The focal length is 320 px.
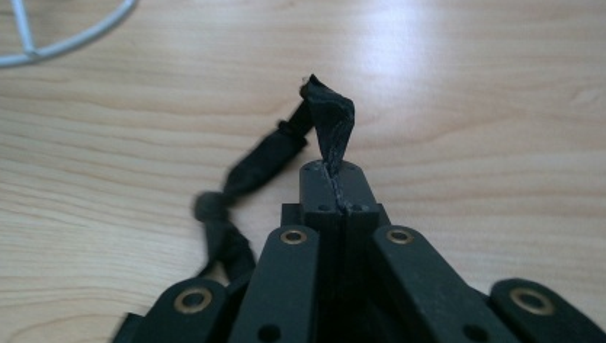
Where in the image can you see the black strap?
[329,119]

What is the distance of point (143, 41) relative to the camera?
204 millimetres

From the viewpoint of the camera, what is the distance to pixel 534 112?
15.9cm

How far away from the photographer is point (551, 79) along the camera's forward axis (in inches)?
6.77

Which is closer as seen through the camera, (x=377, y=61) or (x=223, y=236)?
(x=223, y=236)

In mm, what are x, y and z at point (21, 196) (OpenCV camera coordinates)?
(-127, 11, 141)

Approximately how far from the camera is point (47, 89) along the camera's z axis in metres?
0.181

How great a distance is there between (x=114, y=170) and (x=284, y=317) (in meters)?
0.132

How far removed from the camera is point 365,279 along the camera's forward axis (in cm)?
8.2

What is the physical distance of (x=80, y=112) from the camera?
17.0 cm

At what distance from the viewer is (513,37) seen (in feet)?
0.635

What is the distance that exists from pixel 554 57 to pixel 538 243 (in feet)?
0.406

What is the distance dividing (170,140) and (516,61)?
0.644 feet

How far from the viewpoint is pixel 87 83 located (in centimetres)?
18.2

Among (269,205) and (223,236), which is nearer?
(223,236)

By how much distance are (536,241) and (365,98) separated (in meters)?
0.100

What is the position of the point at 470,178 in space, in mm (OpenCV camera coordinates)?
(74, 3, 139)

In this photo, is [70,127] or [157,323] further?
[70,127]
